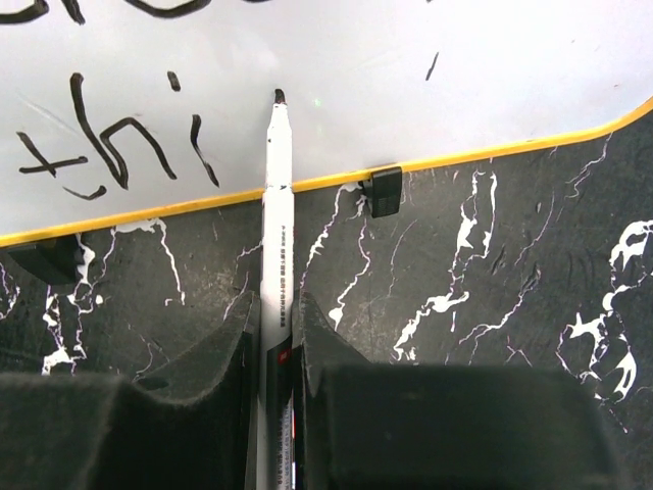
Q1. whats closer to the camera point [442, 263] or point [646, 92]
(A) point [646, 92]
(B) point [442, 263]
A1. (A)

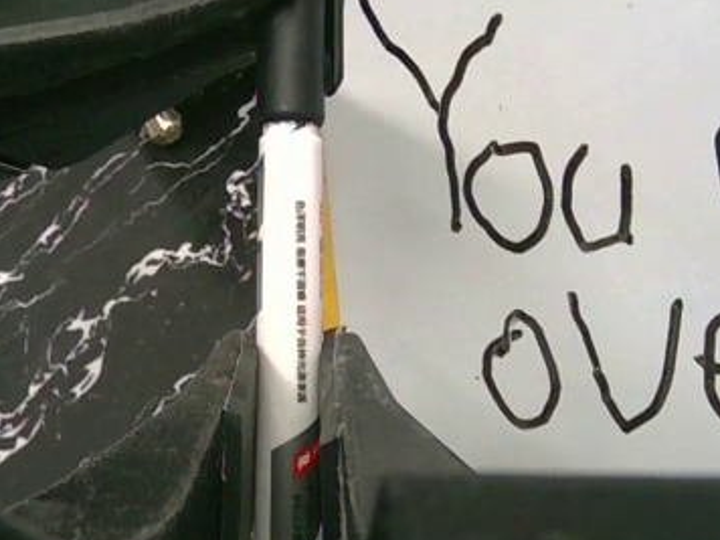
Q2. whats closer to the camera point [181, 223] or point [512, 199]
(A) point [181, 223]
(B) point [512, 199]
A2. (B)

